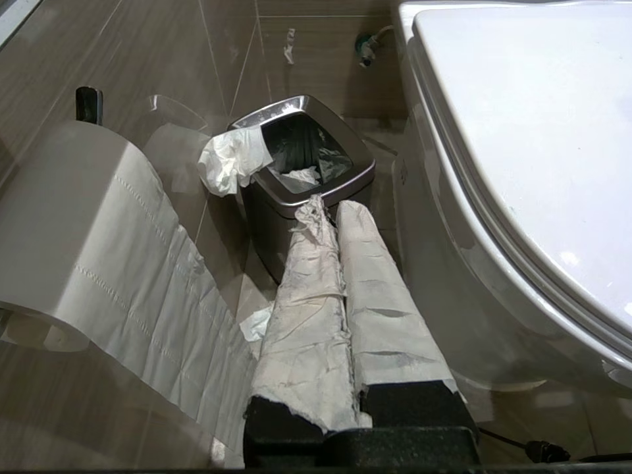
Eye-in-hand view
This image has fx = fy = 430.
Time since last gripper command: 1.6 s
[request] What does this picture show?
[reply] A gripper with two paper-wrapped fingers reaches toward a small waste bin in a tiled bathroom, with a toilet on the right and a roll of toilet paper on the left.
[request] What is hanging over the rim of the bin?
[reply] A crumpled piece of white tissue is hanging over the bin's rim.
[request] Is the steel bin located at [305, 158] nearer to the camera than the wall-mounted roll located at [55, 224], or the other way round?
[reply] The wall-mounted roll is nearer the lens.
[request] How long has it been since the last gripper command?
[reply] 1.6 s
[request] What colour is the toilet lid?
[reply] The toilet lid is white.
